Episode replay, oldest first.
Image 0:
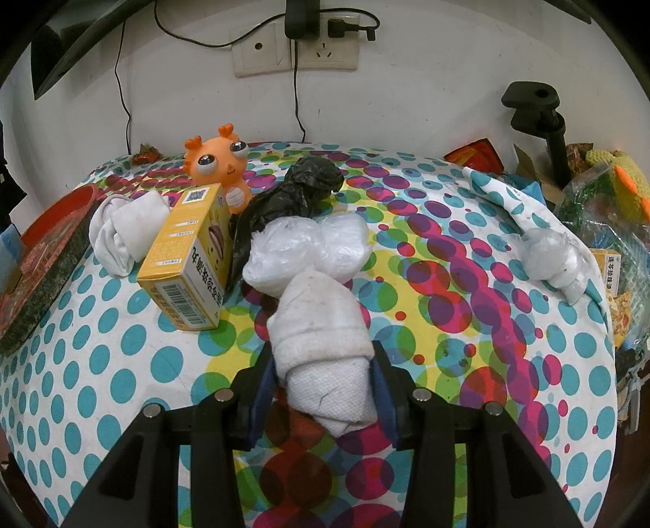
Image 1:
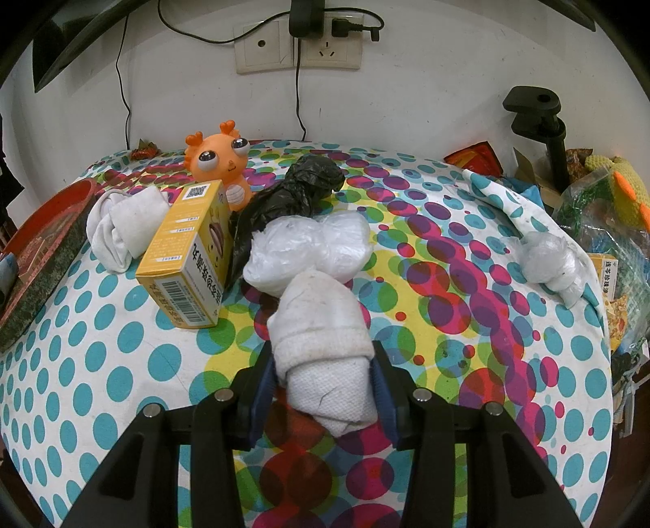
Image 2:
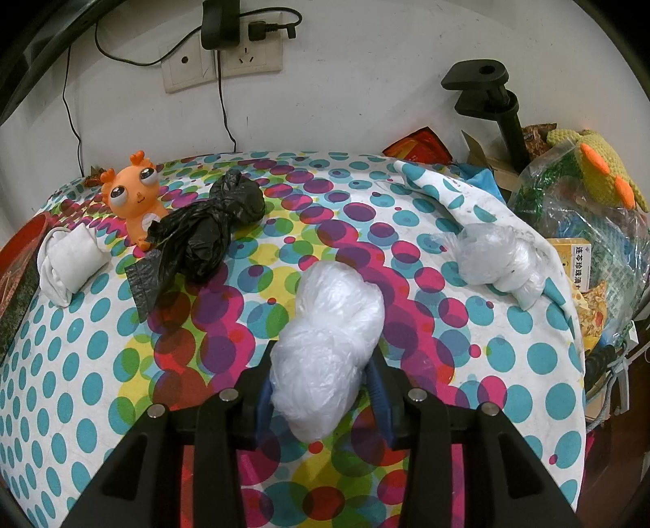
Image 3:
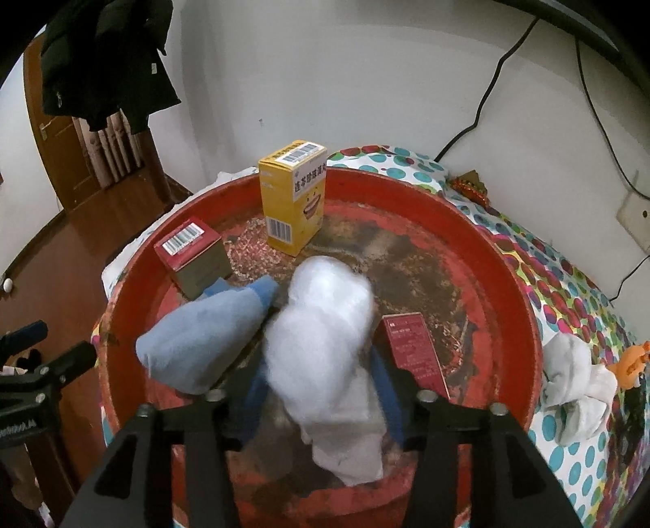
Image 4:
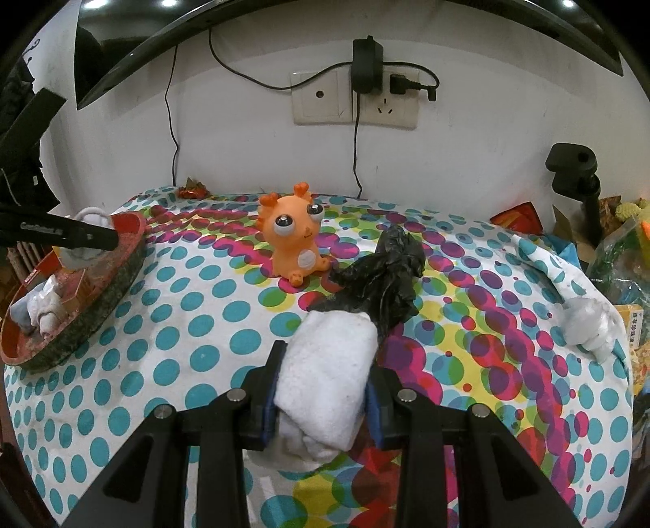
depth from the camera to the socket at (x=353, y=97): 25.7 cm.
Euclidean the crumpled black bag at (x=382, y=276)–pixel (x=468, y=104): 26.9 cm.
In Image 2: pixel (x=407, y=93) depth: 22.9 cm.
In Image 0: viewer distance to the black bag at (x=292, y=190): 16.7 cm.
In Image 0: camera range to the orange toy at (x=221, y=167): 17.1 cm.
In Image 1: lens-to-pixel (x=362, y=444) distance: 9.7 cm.
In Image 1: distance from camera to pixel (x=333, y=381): 9.2 cm.
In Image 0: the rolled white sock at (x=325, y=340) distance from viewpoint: 9.6 cm.
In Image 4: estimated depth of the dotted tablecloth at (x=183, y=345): 17.3 cm.
